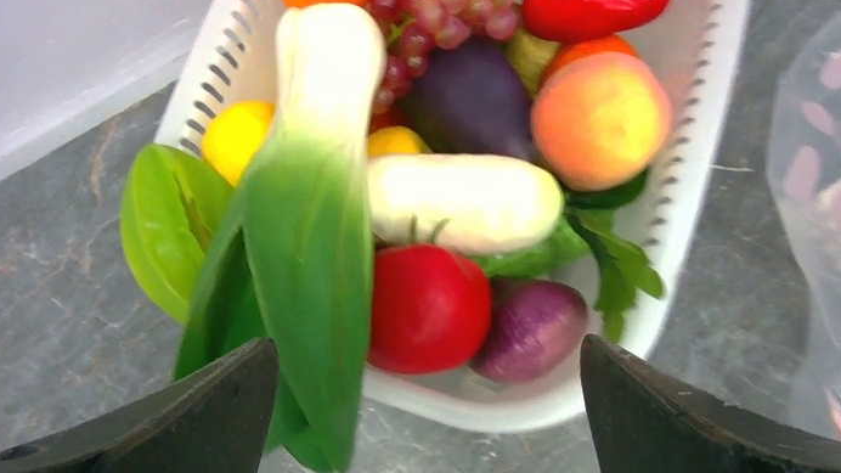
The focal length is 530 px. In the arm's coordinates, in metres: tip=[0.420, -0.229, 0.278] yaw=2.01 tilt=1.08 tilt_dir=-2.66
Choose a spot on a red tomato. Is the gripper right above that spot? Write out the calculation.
Red tomato: at (427, 305)
Where the gripper would land: (448, 363)
Error right in the picture ≈ -0.009 m
Error up in the picture ≈ 0.028 m
Picture right, in the arm's axes = (cos(yaw), sin(yaw)) = (cos(2.01), sin(2.01)) = (-0.425, 0.905)
Picture up, in the arm's axes = (-sin(yaw), cos(yaw)) = (-0.905, -0.425)
Move = error right * picture right + error up * picture up = -0.009 * (-0.425, 0.905) + 0.028 * (-0.905, -0.425) = (-0.022, -0.020) m
New position = tip + move = (0.420, -0.229) + (-0.022, -0.020) = (0.398, -0.249) m
Length of the move = sqrt((-0.022)^2 + (-0.020)^2) = 0.030 m
Lined up (within 0.02 m)? 0.030 >= 0.02, so no
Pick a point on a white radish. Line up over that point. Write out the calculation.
White radish: at (463, 203)
Where the gripper would land: (448, 363)
Error right in the picture ≈ 0.010 m
Error up in the picture ≈ 0.084 m
Picture right, in the arm's axes = (cos(yaw), sin(yaw)) = (cos(2.01), sin(2.01)) = (-0.425, 0.905)
Picture up, in the arm's axes = (-sin(yaw), cos(yaw)) = (-0.905, -0.425)
Move = error right * picture right + error up * picture up = 0.010 * (-0.425, 0.905) + 0.084 * (-0.905, -0.425) = (-0.080, -0.027) m
New position = tip + move = (0.420, -0.229) + (-0.080, -0.027) = (0.340, -0.256) m
Length of the move = sqrt((-0.080)^2 + (-0.027)^2) = 0.084 m
Lined up before the move (within 0.02 m)? 0.084 >= 0.02, so no
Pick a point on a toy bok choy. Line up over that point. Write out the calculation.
Toy bok choy: at (311, 218)
Where the gripper would land: (448, 363)
Error right in the picture ≈ -0.051 m
Error up in the picture ≈ 0.056 m
Picture right, in the arm's axes = (cos(yaw), sin(yaw)) = (cos(2.01), sin(2.01)) = (-0.425, 0.905)
Picture up, in the arm's axes = (-sin(yaw), cos(yaw)) = (-0.905, -0.425)
Move = error right * picture right + error up * picture up = -0.051 * (-0.425, 0.905) + 0.056 * (-0.905, -0.425) = (-0.029, -0.070) m
New position = tip + move = (0.420, -0.229) + (-0.029, -0.070) = (0.391, -0.299) m
Length of the move = sqrt((-0.029)^2 + (-0.070)^2) = 0.076 m
Lined up before the move (within 0.02 m)? 0.076 >= 0.02, so no
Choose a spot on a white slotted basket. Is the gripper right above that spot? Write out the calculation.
White slotted basket: at (694, 145)
Where the gripper would land: (448, 363)
Error right in the picture ≈ 0.131 m
Error up in the picture ≈ 0.111 m
Picture right, in the arm's axes = (cos(yaw), sin(yaw)) = (cos(2.01), sin(2.01)) = (-0.425, 0.905)
Picture up, in the arm's axes = (-sin(yaw), cos(yaw)) = (-0.905, -0.425)
Move = error right * picture right + error up * picture up = 0.131 * (-0.425, 0.905) + 0.111 * (-0.905, -0.425) = (-0.156, 0.071) m
New position = tip + move = (0.420, -0.229) + (-0.156, 0.071) = (0.264, -0.158) m
Length of the move = sqrt((-0.156)^2 + 0.071^2) = 0.171 m
Lined up (within 0.02 m)? 0.171 >= 0.02, so no
